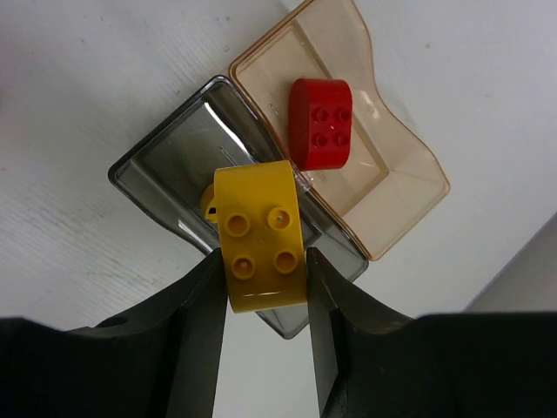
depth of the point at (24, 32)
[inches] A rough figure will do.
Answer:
I'd estimate 8 inches.
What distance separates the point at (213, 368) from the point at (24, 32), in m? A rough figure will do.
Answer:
I get 0.21 metres.
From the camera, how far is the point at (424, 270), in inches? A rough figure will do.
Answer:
The camera is 14 inches from the point at (424, 270).
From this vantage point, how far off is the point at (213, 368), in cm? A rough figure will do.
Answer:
Close to 11 centimetres.
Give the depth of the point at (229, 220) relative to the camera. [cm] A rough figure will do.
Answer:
I'd say 13 centimetres.
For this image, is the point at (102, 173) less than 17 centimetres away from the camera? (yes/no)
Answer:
No.
